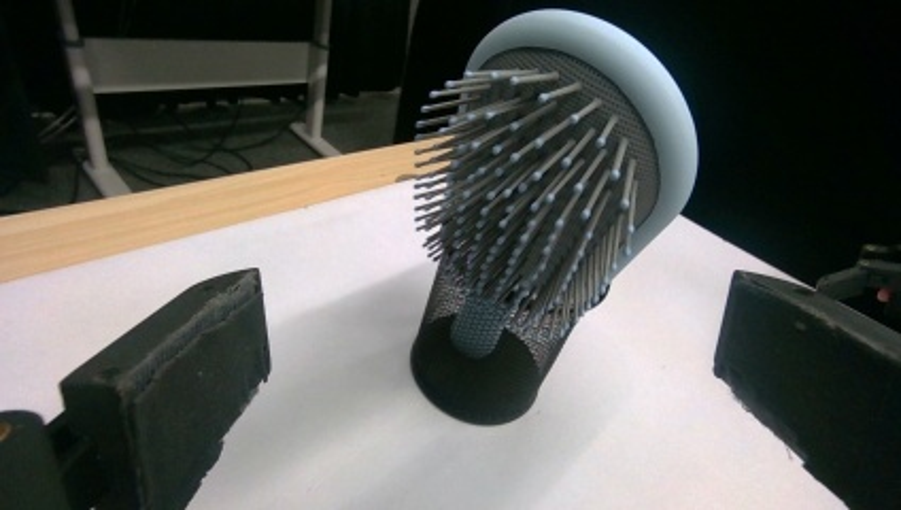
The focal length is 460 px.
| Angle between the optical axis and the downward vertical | 54° |
